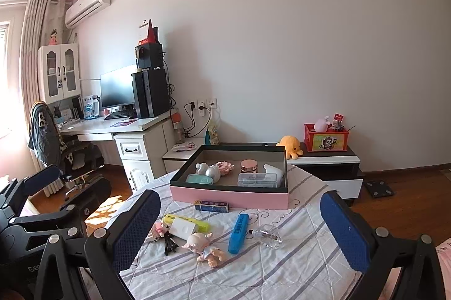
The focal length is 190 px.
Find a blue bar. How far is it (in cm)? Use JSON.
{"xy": [238, 233], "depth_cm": 33.2}
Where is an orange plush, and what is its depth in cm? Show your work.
Location: (291, 146)
Opposite edges: (283, 137), (298, 157)
Size in pixels = sqrt((298 - 283)**2 + (157 - 137)**2) = 25 px
Physical size ~ 18.2 cm
Depth = focal length * physical size / size in pixels = 190 * 18.2 / 25 = 138.3 cm
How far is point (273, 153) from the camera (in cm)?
61.5
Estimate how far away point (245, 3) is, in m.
1.301
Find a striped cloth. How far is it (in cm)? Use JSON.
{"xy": [258, 282], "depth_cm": 23.5}
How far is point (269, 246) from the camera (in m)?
0.304
